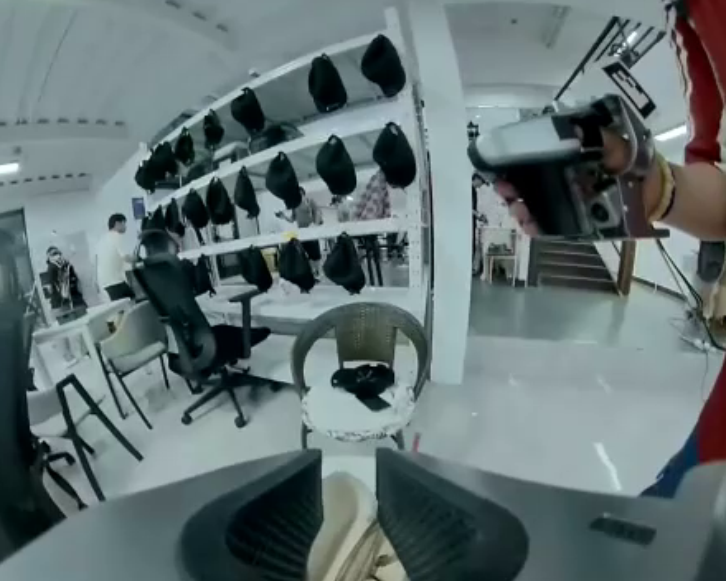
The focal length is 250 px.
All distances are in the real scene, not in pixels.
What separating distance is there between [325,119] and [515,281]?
2.900m

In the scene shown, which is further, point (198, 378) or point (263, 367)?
point (263, 367)

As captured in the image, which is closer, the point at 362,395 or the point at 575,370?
the point at 362,395

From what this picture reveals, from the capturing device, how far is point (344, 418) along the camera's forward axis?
71.5cm

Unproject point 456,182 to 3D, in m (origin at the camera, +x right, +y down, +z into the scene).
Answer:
(0.517, -0.609, 1.333)

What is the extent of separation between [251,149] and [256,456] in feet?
5.454

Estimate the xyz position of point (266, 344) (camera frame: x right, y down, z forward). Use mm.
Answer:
(-807, 437, 1950)

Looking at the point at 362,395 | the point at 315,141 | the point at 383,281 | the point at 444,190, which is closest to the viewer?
the point at 362,395

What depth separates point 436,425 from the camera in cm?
116.6

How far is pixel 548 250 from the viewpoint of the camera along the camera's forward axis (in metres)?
3.168

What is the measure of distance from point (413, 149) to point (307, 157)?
569 mm

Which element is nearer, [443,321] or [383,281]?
[443,321]

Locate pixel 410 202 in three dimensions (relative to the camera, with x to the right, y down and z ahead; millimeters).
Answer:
(190, -359, 999)

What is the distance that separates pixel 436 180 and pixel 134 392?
2.748m

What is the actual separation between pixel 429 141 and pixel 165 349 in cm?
200.4

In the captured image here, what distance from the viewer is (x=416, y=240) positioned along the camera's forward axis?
3.357 feet

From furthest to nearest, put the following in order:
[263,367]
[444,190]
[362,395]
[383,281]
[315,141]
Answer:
[383,281]
[263,367]
[444,190]
[315,141]
[362,395]

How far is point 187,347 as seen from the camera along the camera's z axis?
3.624ft

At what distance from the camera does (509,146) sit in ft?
0.478

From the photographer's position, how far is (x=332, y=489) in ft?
0.735

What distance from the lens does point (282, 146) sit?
1.094 metres

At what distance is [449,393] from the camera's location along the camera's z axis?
1.394 m

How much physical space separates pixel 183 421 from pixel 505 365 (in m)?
2.195
